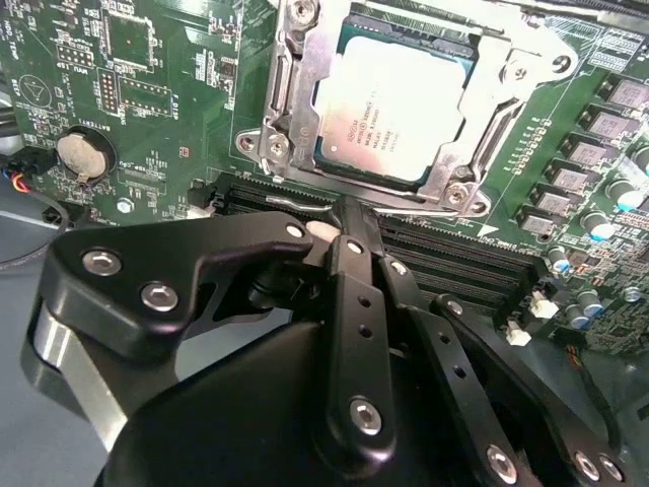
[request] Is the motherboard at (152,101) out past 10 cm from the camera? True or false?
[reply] true
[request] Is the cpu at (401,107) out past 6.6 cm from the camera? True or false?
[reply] true
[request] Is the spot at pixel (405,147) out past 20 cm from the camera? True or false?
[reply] false
